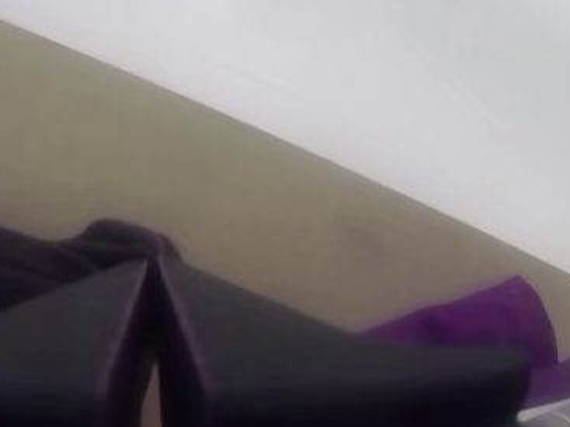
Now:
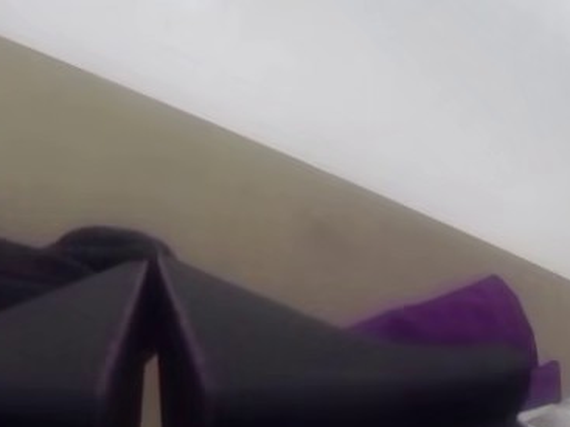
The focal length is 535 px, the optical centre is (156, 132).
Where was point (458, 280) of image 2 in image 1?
[484, 280]
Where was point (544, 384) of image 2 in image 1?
[561, 379]
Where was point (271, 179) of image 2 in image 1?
[299, 177]
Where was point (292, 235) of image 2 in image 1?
[320, 232]
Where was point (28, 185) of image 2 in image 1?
[59, 179]
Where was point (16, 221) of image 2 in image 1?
[46, 215]
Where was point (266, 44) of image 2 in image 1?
[291, 44]
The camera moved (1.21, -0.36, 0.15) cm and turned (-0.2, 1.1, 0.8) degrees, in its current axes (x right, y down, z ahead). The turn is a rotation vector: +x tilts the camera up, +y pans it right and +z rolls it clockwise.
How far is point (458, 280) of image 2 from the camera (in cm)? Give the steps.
Same point in image 1: (484, 280)
Lens distortion: too large to triangulate
Depth by eye ≈ 30.2 cm
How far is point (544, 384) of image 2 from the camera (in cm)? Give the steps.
Same point in image 1: (561, 379)
Lens distortion: too large to triangulate
Depth by eye ≈ 22.3 cm
